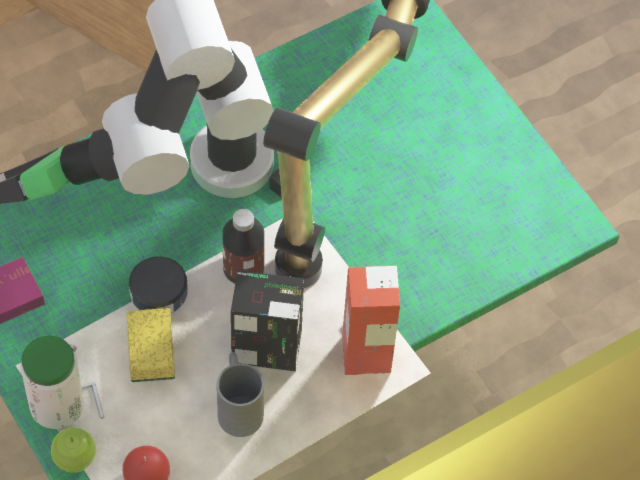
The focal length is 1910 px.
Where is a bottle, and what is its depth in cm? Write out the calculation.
Position in the image: (243, 244)
Endpoints: (223, 246), (264, 246)
Apparent size = 264 - 223 = 41 px
Actual size ≈ 5.9 cm
Distance from the camera = focal length * actual size / apparent size = 1910 * 5.9 / 41 = 274.9 cm
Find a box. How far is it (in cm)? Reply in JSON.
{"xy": [370, 319], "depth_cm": 260.8}
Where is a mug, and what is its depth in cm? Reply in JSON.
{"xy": [240, 398], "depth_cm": 272.0}
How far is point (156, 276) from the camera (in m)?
2.783
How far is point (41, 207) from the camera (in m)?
2.881
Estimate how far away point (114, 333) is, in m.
2.773
